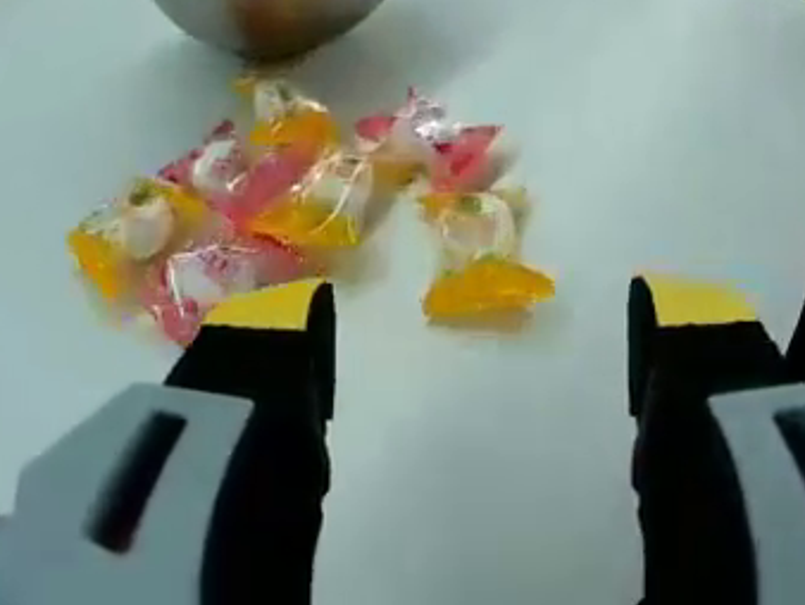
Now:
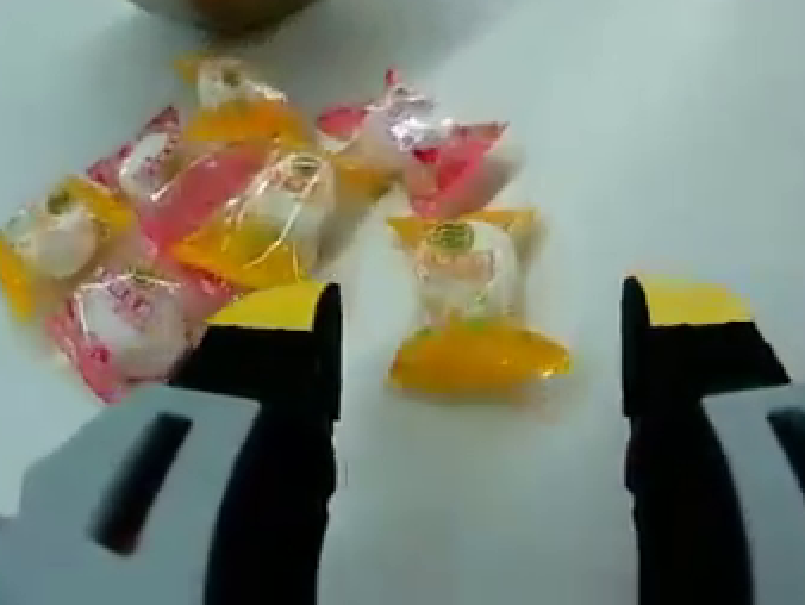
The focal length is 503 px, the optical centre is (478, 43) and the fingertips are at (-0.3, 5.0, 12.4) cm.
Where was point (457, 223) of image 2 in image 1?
[469, 195]
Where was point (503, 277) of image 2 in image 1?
[504, 231]
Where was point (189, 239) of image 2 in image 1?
[262, 215]
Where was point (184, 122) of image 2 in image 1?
[241, 131]
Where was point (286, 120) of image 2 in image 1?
[329, 127]
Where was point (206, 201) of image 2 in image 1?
[271, 188]
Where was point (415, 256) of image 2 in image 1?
[437, 221]
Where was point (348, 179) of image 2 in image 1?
[382, 172]
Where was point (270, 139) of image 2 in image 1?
[318, 141]
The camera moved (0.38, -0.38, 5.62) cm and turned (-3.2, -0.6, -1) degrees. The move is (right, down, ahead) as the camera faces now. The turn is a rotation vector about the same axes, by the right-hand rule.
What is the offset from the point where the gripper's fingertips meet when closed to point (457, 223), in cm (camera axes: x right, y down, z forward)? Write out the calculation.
Same point in image 1: (469, 195)
Lens distortion: small
Corrected for the turn = (469, 195) rotated by (3.2, 0.6, 1) degrees = (472, 165)
Shift in y = 165 - 223 = -58 px
Pixels from centre = 165 - 43 = 122 px
Depth = (focal length · move down - pixels from centre · move ahead) / shift = (503 · (-0.38) - 122 · 5.62) / (-58) = (-191.14 - 685.64) / (-58) = -876.78 / (-58) = 15.1 cm
Right of the camera ≈ -0.7 cm
Down from the camera ≈ 5.6 cm
From the fingertips = (right, down, depth) - fingertips = (-0.7, 5.6, 15.1) - (-0.3, 5.0, 12.4) = (-0.4, 0.6, 2.7) cm
Would the fingertips close on that exact spot? no
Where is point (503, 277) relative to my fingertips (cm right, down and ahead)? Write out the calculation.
Same point in image 1: (504, 231)
Lens distortion: large, but it has little effect on this depth
Corrected for the turn = (504, 231) rotated by (3.2, 0.6, 1) degrees = (506, 200)
Shift in y = 200 - 277 = -77 px
Pixels from centre = 200 - 43 = 157 px
Depth = (focal length · move down - pixels from centre · move ahead) / shift = (503 · (-0.38) - 157 · 5.62) / (-77) = (-191.14 - 882.34) / (-77) = -1073.48 / (-77) = 13.9 cm
Right of the camera ≈ 0.8 cm
Down from the camera ≈ 7.0 cm
From the fingertips = (right, down, depth) - fingertips = (0.8, 7.0, 13.9) - (-0.3, 5.0, 12.4) = (1.1, 2.0, 1.5) cm
Would the fingertips close on that exact spot? no
